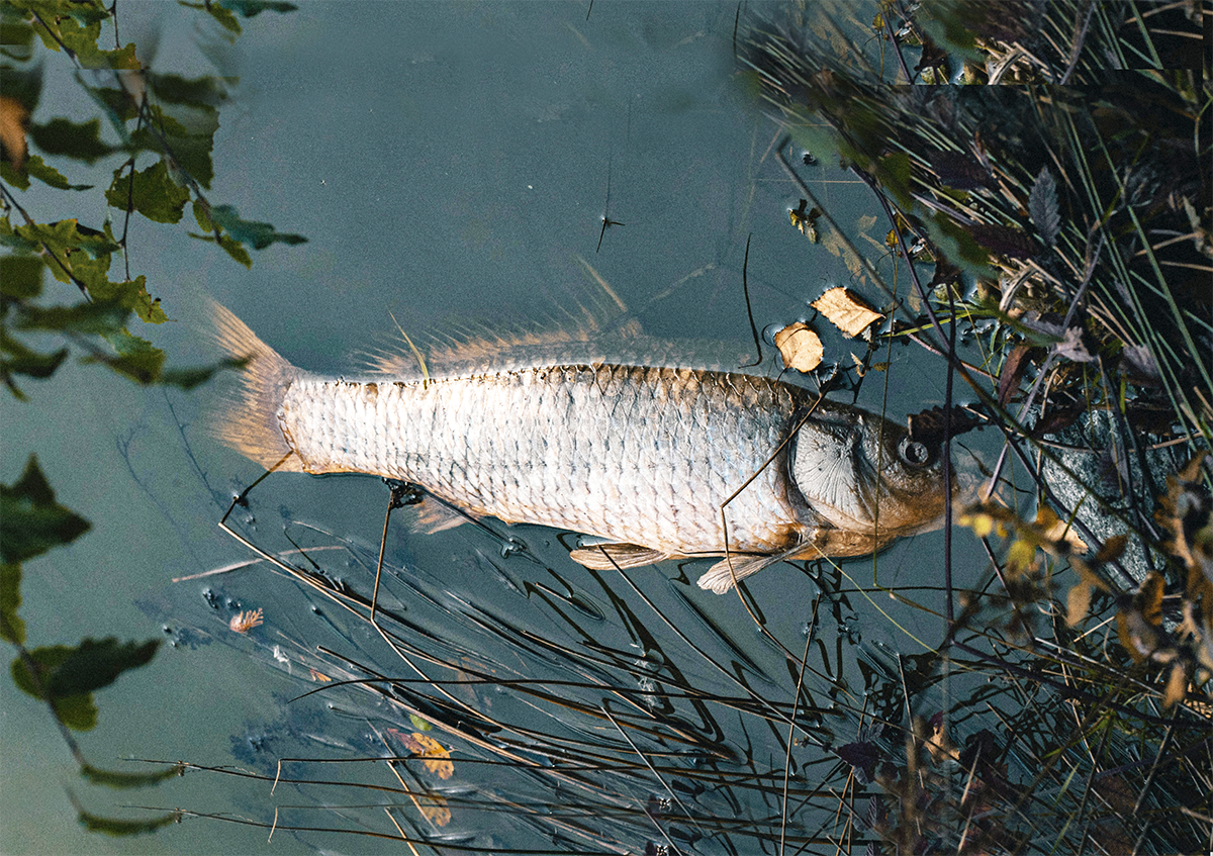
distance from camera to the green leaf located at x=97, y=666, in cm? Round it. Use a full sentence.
The estimated depth of the green leaf located at x=97, y=666 from the camera is 36 cm.
